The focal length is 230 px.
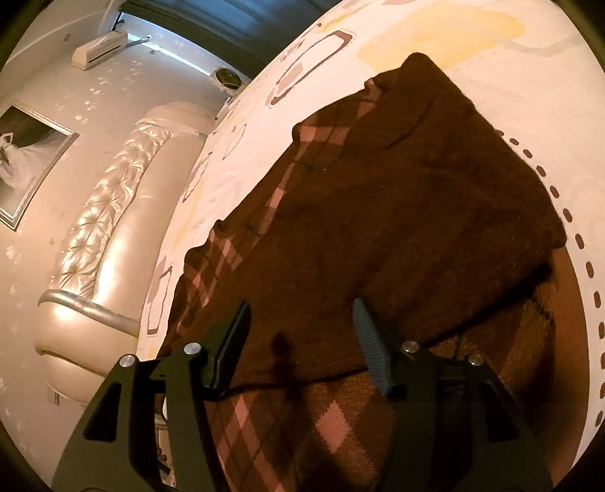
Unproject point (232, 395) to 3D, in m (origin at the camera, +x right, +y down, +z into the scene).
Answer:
(-0.057, 0.123, 0.156)

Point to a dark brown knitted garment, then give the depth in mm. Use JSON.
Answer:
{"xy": [397, 211], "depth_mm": 107}

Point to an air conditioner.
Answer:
[100, 47]

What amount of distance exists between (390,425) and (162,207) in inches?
50.15

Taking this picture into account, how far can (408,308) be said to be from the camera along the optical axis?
0.282ft

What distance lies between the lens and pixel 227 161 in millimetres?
536

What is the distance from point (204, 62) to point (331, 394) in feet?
11.190

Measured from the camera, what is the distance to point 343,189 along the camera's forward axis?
0.145 meters

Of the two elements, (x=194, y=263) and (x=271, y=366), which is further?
(x=194, y=263)

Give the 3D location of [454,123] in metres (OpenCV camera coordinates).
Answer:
(0.083, -0.066, 0.094)

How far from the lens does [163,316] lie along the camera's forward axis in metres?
0.488

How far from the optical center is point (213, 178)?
0.576m

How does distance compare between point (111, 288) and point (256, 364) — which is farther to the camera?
point (111, 288)

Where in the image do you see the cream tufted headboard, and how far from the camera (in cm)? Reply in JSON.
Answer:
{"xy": [113, 211], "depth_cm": 90.8}

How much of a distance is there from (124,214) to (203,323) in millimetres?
1084

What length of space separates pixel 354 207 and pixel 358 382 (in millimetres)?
94

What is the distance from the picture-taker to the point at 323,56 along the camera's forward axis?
0.354m

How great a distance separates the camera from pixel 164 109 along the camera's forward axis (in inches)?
52.71

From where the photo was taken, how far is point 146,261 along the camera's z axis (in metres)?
0.894

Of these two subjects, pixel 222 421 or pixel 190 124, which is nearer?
pixel 222 421

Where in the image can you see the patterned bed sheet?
(529,76)
